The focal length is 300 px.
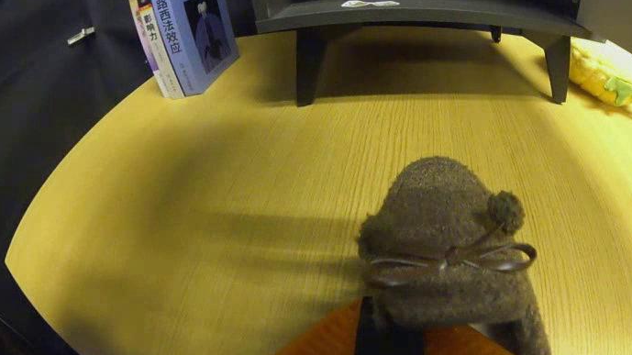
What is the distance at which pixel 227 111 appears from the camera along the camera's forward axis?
36.8 cm

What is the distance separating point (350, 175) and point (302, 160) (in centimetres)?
5.1

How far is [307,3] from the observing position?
288mm

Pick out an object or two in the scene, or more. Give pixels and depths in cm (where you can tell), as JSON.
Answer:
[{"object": "brown fuzzy shoe", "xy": [446, 248]}, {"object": "bench", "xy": [177, 200], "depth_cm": 26.3}]

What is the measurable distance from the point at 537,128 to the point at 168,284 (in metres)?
0.383

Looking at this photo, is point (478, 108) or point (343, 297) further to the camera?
point (478, 108)

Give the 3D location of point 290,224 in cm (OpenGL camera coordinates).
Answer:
(-2.0, -3.9, -22.0)

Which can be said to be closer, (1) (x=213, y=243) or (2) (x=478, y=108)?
(1) (x=213, y=243)

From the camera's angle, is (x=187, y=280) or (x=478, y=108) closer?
(x=187, y=280)

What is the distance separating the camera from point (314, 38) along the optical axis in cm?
29.5

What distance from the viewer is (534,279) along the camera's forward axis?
0.478 ft

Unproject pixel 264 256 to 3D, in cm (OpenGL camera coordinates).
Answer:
(-3.8, -6.3, -20.4)

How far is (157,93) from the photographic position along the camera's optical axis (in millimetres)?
488

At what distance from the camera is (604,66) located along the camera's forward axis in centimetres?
21.3

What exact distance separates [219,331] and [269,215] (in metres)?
0.108

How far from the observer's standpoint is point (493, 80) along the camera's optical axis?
0.331m

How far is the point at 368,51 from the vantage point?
44.1cm

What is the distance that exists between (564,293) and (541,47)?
30.3 cm
